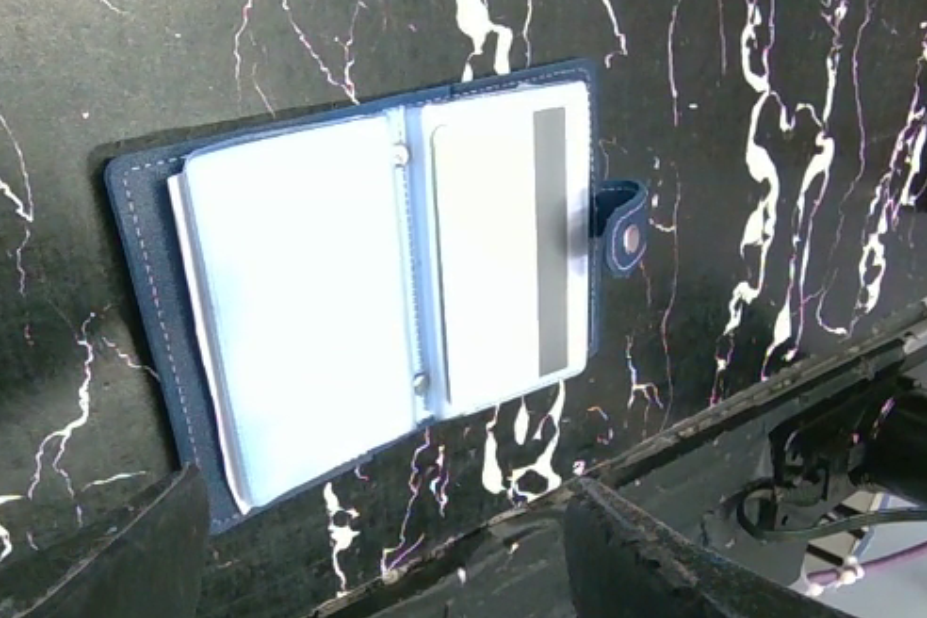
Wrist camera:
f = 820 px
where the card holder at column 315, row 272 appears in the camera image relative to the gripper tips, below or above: Above.
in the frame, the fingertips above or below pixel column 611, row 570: Above.
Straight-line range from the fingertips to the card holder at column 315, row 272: 8.5 cm.
